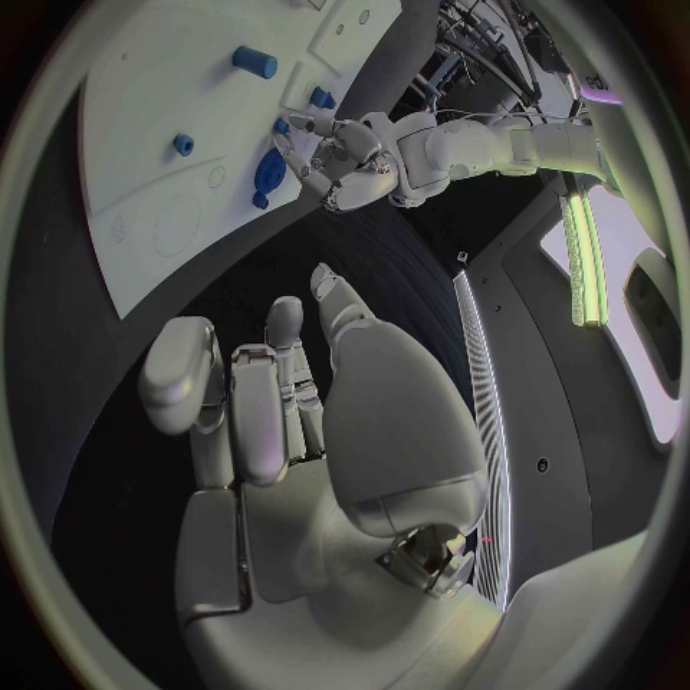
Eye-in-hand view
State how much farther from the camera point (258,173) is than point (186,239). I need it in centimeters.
4.2 centimeters
